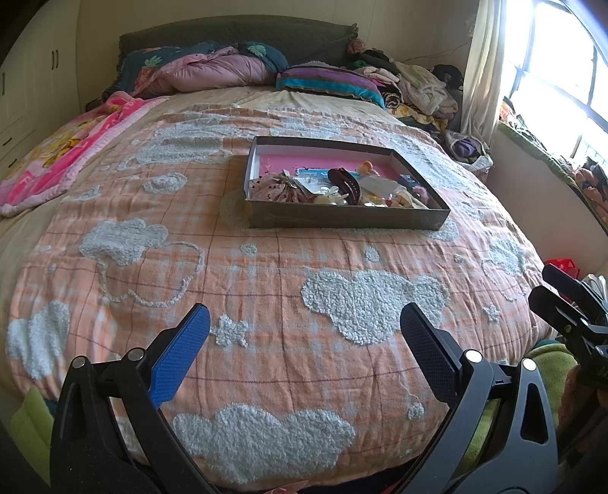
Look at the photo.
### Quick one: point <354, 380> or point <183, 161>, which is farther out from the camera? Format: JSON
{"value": "point <183, 161>"}

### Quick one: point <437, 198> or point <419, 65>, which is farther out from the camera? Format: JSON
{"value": "point <419, 65>"}

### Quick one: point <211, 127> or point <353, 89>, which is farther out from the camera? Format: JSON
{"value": "point <353, 89>"}

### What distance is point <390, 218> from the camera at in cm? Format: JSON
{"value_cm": 30.1}

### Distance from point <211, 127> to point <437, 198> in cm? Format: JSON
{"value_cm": 54.0}

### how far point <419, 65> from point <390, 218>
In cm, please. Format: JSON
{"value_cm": 230.5}

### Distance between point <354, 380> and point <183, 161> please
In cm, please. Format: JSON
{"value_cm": 44.0}

